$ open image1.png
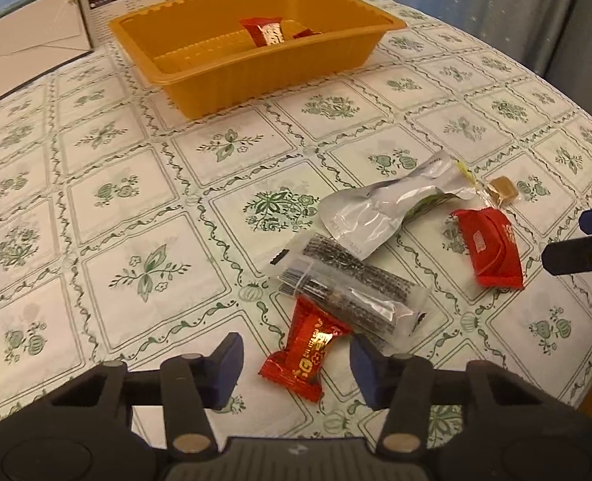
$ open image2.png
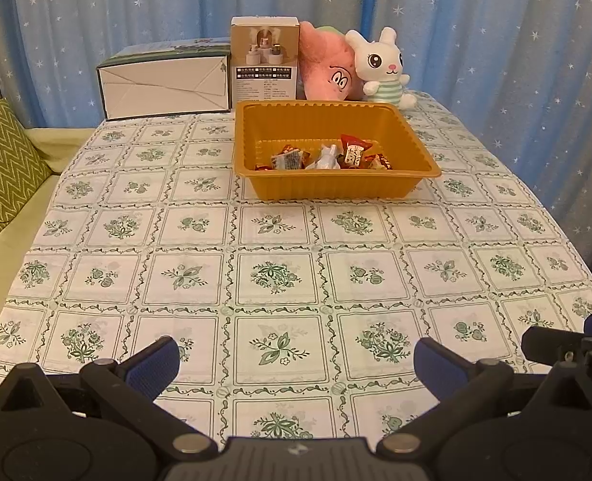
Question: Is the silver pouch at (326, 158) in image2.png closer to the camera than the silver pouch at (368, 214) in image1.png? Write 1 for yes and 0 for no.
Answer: 0

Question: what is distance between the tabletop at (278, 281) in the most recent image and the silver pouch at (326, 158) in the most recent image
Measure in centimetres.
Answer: 22.0 centimeters

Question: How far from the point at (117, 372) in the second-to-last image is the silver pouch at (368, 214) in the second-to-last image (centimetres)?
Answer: 17.5 centimeters

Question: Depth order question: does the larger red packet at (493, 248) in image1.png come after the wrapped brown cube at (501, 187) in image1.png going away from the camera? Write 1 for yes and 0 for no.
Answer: 0

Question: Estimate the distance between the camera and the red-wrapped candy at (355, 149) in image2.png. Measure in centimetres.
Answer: 52.2 centimeters

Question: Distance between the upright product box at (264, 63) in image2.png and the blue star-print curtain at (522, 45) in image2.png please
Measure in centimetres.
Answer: 73.2 centimeters

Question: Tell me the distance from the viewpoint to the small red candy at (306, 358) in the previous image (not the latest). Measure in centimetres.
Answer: 17.0 centimeters

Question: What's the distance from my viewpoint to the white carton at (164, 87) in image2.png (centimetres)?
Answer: 63.9 centimeters

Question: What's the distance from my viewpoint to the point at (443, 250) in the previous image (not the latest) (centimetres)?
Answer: 22.8 centimeters

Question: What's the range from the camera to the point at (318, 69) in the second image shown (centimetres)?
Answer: 68.1 centimeters

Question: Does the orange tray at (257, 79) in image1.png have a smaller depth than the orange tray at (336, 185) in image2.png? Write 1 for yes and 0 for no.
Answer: 1

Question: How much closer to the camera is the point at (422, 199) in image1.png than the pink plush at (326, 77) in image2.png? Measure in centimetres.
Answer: 45.5 centimeters

